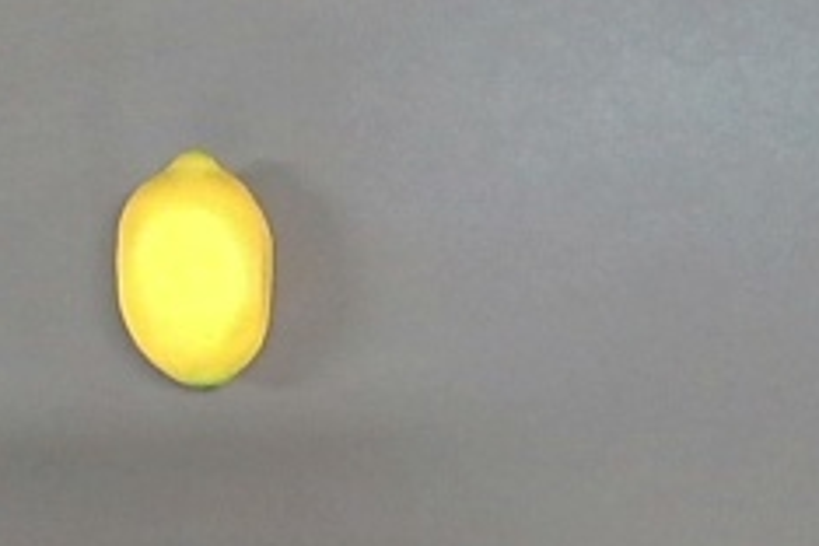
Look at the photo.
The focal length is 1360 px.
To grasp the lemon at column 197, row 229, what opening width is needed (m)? 0.059
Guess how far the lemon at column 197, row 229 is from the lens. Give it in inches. 20.2
